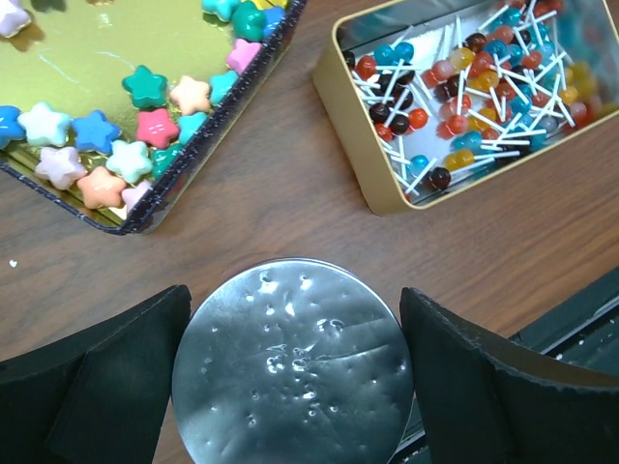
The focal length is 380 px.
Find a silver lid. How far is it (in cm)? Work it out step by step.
Pixel: (293, 362)
Edge pixels: (176, 361), (409, 361)
Span in pixels = 409 - 176 = 233 px
Physical span: about 8.0 cm
Depth = focal length * physical span / span in pixels = 380 * 8.0 / 233 = 13.0 cm
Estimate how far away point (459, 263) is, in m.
0.271
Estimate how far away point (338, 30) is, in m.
0.212
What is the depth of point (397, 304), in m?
0.259
